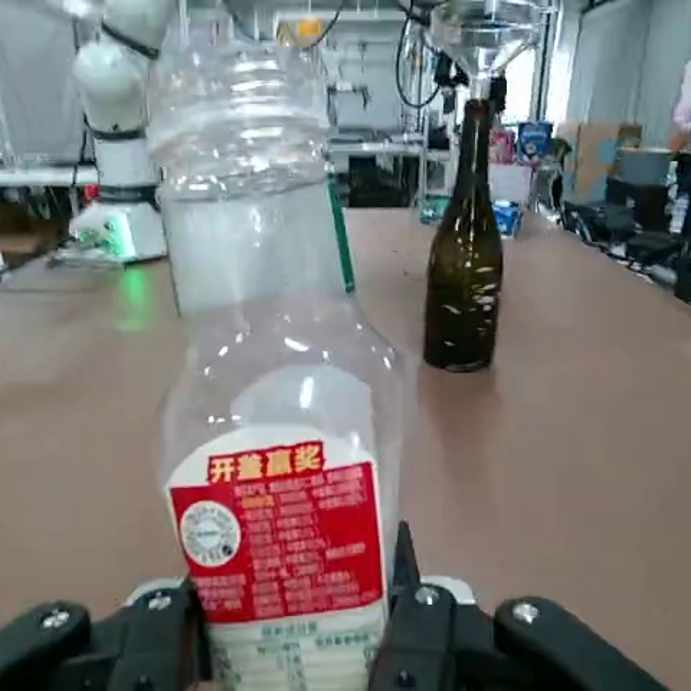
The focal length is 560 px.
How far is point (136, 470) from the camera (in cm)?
47.3
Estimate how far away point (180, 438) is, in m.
0.11
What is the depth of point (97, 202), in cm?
110.1
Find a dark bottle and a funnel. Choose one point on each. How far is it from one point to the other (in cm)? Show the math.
Dark bottle: pixel (465, 259), depth: about 60.9 cm
Funnel: pixel (481, 35), depth: about 54.0 cm
Offset across the image: about 20.9 cm
Depth offset = 60.9 - 54.0 = 6.9 cm
Straight-line distance = sqrt(offset across the image^2 + depth offset^2) = sqrt(20.9^2 + 6.9^2) = 22.0 cm
